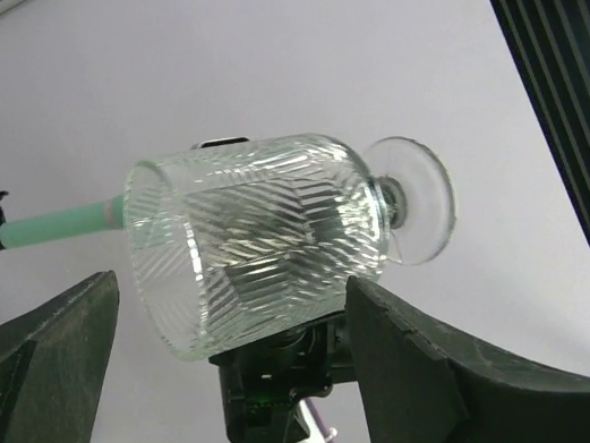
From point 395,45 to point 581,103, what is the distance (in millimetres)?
2370

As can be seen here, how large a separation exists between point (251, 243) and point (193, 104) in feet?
2.18

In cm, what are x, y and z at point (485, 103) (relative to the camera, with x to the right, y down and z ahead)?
(28.9, -18.2, 78.8)

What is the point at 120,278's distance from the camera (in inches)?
31.17

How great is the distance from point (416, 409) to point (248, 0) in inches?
29.63

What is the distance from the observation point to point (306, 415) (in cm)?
41.8

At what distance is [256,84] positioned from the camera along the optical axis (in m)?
0.76

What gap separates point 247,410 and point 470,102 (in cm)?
61.3

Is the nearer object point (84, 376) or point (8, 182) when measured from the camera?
point (84, 376)

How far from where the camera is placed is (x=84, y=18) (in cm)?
72.5

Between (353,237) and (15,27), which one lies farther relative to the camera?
(15,27)

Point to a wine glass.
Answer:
(262, 240)

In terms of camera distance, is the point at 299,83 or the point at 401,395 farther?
the point at 299,83

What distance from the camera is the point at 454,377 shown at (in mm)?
76

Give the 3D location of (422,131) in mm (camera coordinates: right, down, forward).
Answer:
(196, -140, 789)

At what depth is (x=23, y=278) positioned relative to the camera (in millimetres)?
779

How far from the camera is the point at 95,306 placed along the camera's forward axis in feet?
0.38

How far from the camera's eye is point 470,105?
2.582ft
